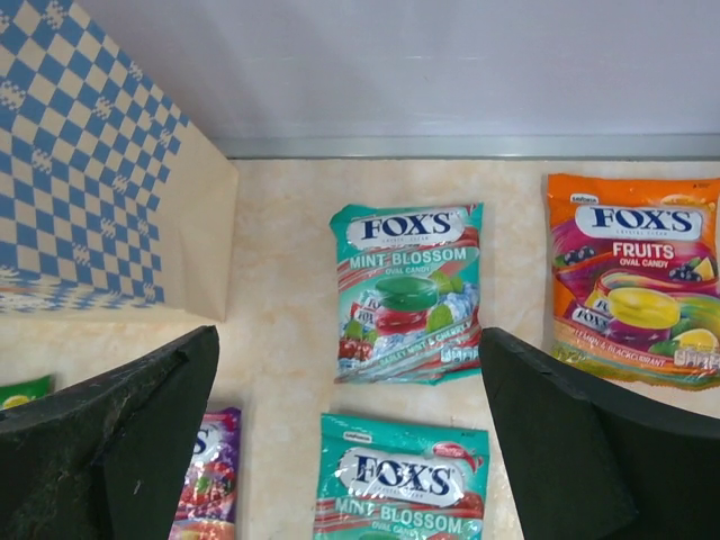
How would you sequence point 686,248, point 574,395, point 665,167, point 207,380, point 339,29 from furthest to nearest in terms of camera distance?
point 665,167
point 686,248
point 339,29
point 207,380
point 574,395

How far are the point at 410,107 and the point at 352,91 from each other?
0.178ft

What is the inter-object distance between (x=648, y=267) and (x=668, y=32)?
166 mm

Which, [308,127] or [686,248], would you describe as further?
[308,127]

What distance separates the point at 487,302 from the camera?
0.38 m

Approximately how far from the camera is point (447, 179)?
16.06 inches

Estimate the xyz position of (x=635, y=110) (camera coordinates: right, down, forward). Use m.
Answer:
(0.236, -0.140, 0.374)

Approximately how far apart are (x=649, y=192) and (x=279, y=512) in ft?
1.35

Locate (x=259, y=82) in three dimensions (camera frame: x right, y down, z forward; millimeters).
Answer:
(-88, -167, 382)

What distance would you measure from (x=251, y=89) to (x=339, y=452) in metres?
0.32

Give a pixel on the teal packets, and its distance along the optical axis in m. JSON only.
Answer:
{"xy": [407, 293], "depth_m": 0.360}

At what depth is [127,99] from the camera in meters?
0.28

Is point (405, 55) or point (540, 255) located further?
point (540, 255)

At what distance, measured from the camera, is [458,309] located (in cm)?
34.6

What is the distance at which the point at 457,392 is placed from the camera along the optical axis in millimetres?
367

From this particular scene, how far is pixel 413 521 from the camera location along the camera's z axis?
332mm

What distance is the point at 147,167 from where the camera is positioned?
30.6 cm

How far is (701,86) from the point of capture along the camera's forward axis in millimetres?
338
